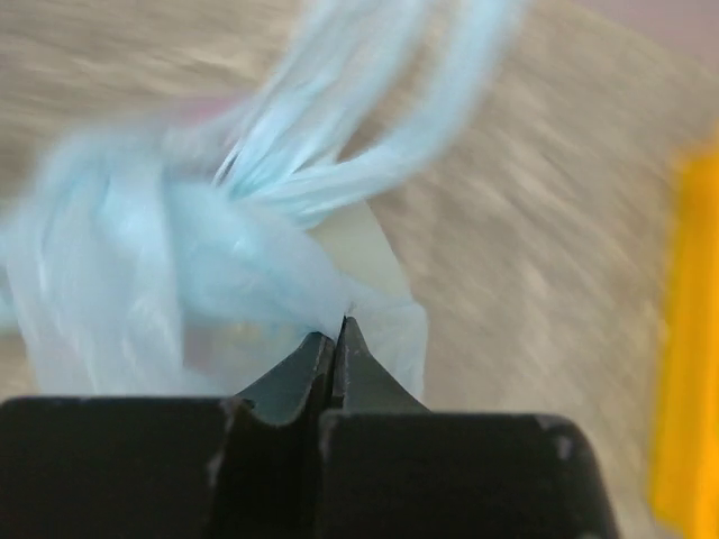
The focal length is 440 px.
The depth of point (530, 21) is 0.370 m.
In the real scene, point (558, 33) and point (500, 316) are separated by 0.251 m, point to point.
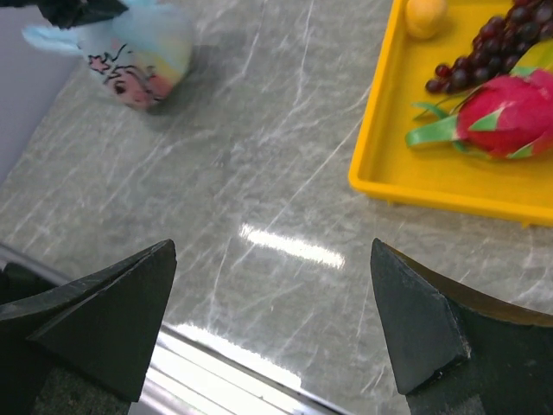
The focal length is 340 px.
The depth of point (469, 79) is 0.445 m.
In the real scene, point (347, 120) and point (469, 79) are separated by 0.169 m, point to point.
